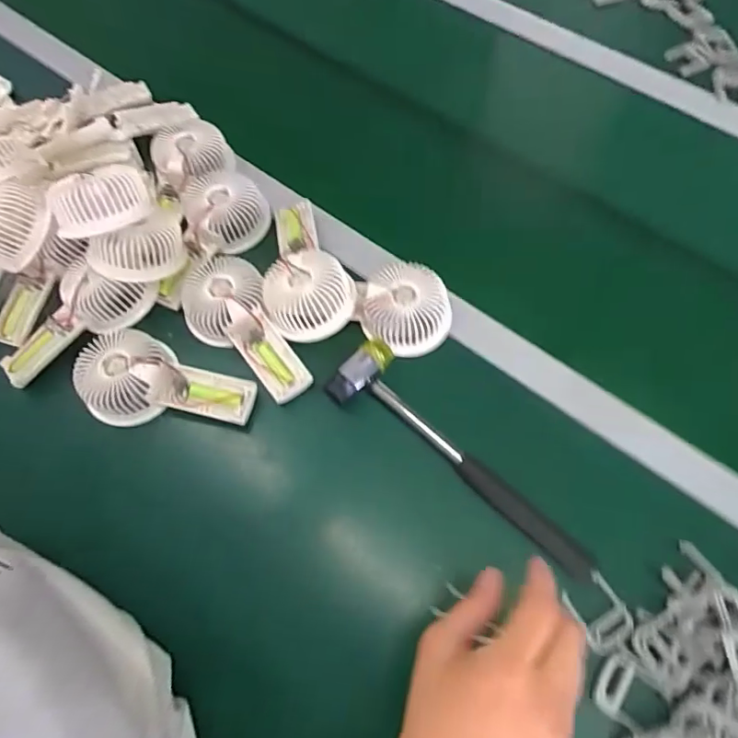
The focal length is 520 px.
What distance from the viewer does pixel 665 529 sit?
17.17 inches

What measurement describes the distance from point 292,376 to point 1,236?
32.2cm

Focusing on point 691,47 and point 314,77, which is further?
point 314,77

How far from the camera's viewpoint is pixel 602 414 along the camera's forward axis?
47.6 centimetres

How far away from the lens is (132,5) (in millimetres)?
931

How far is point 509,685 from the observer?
0.273m

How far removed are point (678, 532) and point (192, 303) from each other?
480mm

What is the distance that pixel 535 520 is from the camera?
16.43 inches

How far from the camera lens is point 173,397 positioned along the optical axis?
1.551ft

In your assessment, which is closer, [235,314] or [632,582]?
[632,582]

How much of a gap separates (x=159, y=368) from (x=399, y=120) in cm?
63.8

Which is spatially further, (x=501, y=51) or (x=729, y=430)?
(x=501, y=51)

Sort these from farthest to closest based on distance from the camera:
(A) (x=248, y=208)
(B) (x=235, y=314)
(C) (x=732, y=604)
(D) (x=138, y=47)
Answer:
(D) (x=138, y=47) → (A) (x=248, y=208) → (B) (x=235, y=314) → (C) (x=732, y=604)

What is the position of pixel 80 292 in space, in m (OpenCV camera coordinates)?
(-0.278, -0.074, 0.496)

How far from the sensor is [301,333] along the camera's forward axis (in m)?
0.492

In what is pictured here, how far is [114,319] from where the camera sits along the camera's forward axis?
50.5 cm

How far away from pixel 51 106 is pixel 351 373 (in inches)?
20.60

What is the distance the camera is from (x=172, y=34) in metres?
0.937

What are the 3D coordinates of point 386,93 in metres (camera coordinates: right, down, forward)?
(0.030, -0.461, 0.862)

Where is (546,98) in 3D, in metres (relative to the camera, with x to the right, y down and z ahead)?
(0.267, -0.407, 0.778)

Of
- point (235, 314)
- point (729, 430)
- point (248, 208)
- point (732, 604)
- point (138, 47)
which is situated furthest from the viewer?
point (138, 47)

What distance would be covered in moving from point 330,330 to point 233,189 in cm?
19.9

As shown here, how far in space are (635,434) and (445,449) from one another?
0.571 ft
